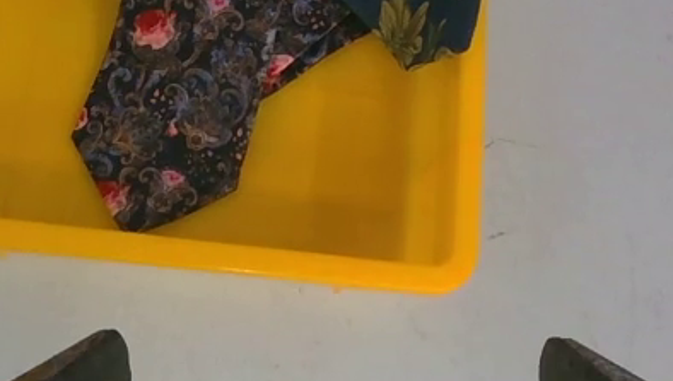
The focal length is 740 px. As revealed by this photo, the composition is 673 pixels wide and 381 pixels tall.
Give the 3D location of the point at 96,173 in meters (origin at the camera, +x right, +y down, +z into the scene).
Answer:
(-0.110, -0.007, 0.339)

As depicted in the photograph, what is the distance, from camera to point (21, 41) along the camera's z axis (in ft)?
1.162

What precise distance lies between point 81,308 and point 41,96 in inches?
3.99

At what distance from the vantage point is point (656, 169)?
1.301 feet

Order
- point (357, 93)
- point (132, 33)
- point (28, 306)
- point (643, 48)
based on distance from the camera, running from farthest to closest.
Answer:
point (643, 48) > point (357, 93) > point (132, 33) > point (28, 306)

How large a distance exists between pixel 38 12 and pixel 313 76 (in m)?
0.134

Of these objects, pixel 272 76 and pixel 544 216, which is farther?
pixel 544 216

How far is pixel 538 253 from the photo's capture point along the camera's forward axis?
0.373 meters

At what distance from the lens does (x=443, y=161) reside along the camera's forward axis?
1.074 feet

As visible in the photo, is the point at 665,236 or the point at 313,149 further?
the point at 665,236

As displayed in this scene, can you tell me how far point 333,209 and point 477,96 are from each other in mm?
87

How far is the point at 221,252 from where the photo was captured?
0.932 feet

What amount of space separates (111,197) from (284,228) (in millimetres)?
80

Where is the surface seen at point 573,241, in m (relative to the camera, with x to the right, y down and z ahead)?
(0.122, 0.027, 0.378)

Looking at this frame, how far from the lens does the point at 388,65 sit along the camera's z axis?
382 mm

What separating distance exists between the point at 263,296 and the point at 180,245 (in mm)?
74

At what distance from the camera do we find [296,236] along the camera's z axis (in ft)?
1.152

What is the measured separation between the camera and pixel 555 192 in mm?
383

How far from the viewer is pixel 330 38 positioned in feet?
1.221

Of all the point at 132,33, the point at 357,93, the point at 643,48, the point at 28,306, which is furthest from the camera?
the point at 643,48

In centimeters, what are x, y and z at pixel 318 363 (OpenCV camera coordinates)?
(-0.8, 8.1, 34.0)

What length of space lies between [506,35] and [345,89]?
0.096 metres

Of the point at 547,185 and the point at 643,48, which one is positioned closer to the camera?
the point at 547,185
